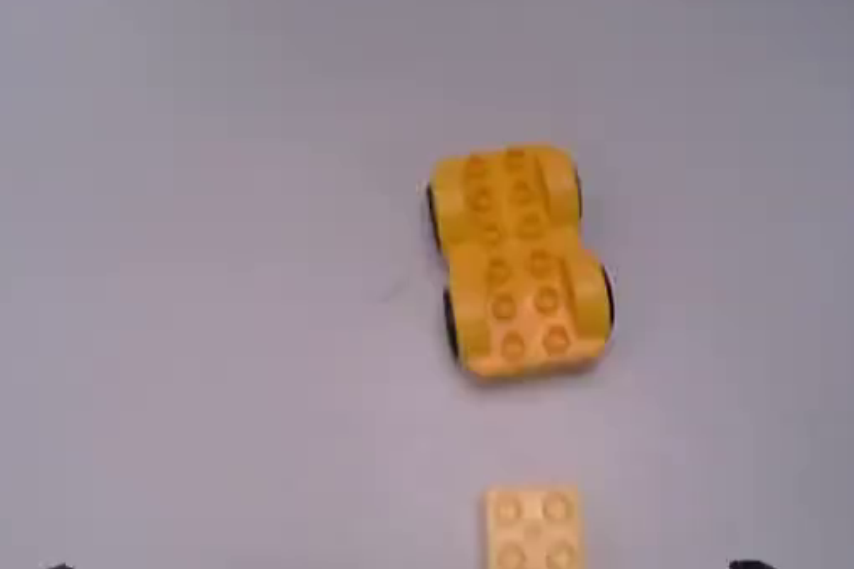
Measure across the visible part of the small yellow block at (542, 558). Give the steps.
True size ~ 3.2 cm
Opposite edges: (487, 560), (583, 557)
Size in the image = sqrt((583 - 487)**2 + (560 - 557)**2) = 96 px
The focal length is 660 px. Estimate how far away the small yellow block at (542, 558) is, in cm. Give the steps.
Distance = focal length * true size / size in the image = 660 * 3.2 / 96 = 22.0 cm
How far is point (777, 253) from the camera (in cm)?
26.0
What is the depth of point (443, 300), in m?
0.262
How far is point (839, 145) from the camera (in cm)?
27.2
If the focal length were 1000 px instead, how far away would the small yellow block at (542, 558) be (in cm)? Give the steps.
Distance = focal length * true size / size in the image = 1000 * 3.2 / 96 = 33.3 cm
